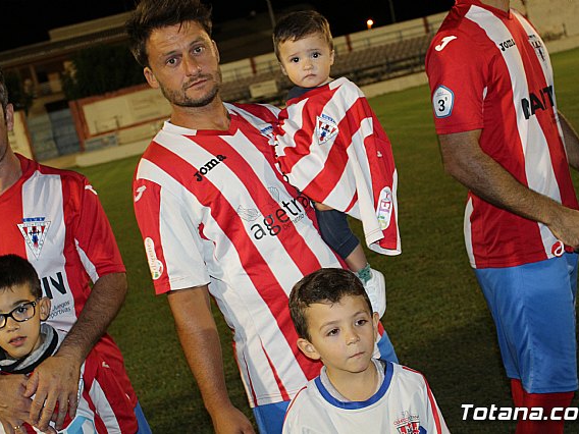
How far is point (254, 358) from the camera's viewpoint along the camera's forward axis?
254cm

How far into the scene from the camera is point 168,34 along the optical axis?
2.50 meters

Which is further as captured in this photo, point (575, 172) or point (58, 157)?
point (58, 157)

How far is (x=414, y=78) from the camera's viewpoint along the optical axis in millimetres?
25160

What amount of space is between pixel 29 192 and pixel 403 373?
4.19ft

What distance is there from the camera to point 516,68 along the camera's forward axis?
113 inches

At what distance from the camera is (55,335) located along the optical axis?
257 cm

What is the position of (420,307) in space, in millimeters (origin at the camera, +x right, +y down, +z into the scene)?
(857, 590, 5696)

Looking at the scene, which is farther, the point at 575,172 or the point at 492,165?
the point at 575,172

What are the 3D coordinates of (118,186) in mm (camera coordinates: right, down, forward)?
(-3196, -563, 16293)

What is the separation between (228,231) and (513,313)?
42.0 inches

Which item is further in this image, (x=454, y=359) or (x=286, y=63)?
(x=454, y=359)

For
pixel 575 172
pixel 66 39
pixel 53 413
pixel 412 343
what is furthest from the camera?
pixel 66 39

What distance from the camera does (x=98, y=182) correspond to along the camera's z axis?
58.4ft

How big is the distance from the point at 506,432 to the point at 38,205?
7.49 feet

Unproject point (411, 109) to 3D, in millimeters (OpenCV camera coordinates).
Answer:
(2536, -2239, 18128)

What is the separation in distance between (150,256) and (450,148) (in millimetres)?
1062

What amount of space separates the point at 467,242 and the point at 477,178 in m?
0.35

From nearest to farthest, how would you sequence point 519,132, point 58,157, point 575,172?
1. point 519,132
2. point 575,172
3. point 58,157

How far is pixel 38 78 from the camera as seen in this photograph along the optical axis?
4692 cm

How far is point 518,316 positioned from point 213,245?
1100 mm

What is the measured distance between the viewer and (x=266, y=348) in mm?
2531

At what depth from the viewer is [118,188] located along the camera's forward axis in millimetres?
15965
